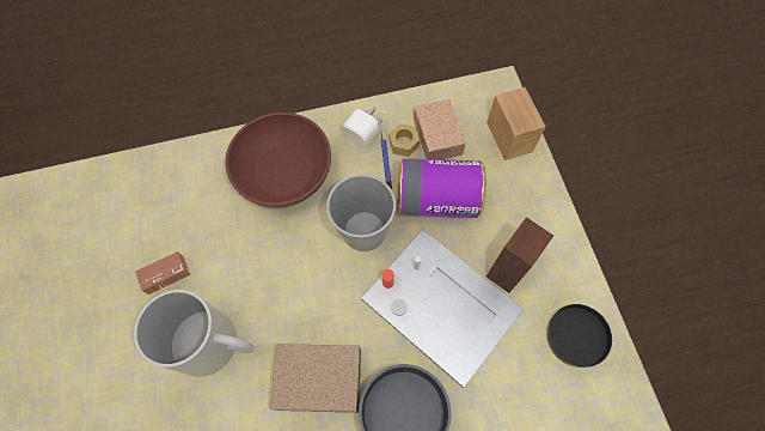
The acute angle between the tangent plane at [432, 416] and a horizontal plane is 0°.
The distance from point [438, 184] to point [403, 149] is 10 centimetres.
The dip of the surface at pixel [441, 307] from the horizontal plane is 0°.
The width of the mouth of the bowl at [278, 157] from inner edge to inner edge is 13 centimetres.
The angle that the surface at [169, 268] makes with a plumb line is 89°.
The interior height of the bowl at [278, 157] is 4 centimetres.
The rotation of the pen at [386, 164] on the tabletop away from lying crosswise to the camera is 84°.
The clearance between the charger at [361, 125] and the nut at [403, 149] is 2 centimetres.
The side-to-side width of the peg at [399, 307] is 2 centimetres.
